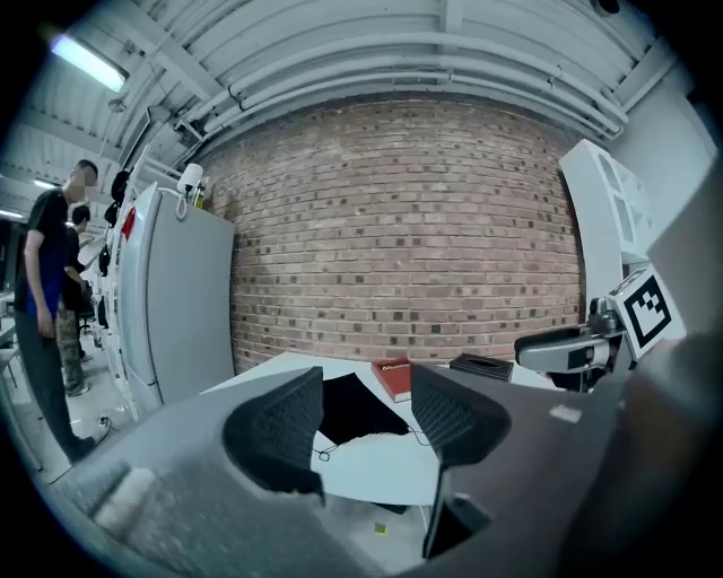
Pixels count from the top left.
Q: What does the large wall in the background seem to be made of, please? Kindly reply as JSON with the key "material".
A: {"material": "brick"}
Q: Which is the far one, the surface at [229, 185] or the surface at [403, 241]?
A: The more distant is the surface at [229, 185].
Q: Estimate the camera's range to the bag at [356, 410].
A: The bag at [356, 410] sits about 42.4 cm away.
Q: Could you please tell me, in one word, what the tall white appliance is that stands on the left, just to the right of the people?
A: Refrigerator
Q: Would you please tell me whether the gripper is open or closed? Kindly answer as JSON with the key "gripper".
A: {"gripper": "open"}
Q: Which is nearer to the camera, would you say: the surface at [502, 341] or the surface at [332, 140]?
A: The surface at [502, 341] is closer to the camera.
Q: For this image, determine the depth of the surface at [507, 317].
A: Estimated at 67.9 cm.
